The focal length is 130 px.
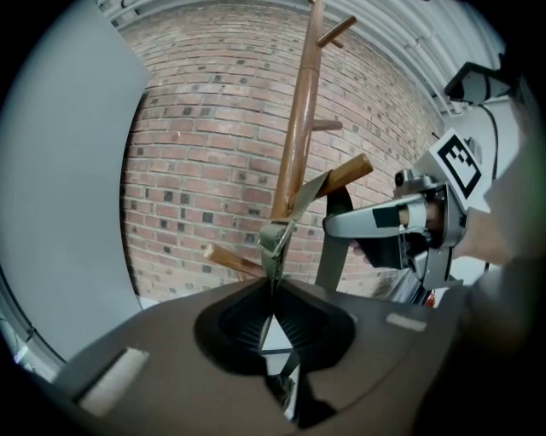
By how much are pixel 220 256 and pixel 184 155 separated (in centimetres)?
48.6

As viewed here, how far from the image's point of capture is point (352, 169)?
8.9 centimetres

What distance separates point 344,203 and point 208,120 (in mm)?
544

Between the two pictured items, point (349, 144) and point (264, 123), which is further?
point (349, 144)

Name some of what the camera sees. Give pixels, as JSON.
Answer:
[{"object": "grey bag strap", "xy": [290, 217]}]

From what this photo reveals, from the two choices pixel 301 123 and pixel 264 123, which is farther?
pixel 264 123

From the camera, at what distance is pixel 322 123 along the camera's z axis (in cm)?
16.1

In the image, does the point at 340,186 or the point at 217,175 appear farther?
the point at 217,175

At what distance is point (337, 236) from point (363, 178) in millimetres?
586

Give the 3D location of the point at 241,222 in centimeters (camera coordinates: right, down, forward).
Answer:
(-12.1, 2.0, 49.4)

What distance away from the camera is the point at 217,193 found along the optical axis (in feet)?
1.496

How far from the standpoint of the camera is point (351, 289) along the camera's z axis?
2.204 ft

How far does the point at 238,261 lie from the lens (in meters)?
0.139

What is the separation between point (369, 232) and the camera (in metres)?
0.101

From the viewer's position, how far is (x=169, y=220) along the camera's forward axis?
44.4cm

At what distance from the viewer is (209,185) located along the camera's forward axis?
44.4 centimetres

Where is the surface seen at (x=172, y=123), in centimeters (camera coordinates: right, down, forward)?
(-39.6, -37.3, 36.3)

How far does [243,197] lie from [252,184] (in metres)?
0.063
